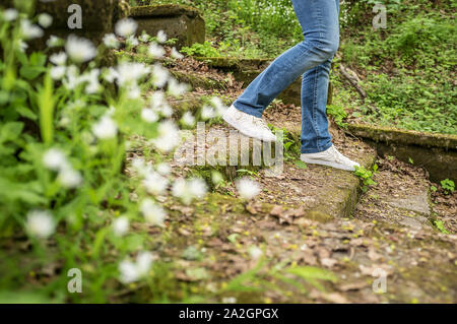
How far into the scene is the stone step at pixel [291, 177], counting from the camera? 1.81 meters
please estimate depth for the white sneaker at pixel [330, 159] 1.92 meters
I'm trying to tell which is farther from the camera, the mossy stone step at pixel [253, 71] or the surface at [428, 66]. The surface at [428, 66]
